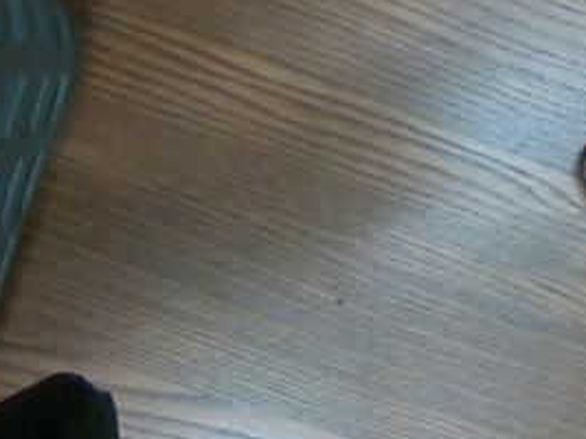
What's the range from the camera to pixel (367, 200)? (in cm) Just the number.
34.3
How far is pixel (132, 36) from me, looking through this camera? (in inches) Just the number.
13.5
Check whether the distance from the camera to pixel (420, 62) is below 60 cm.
Yes
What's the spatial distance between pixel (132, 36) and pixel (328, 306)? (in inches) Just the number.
6.1
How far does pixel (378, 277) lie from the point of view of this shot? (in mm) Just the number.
350
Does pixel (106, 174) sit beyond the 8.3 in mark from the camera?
Yes
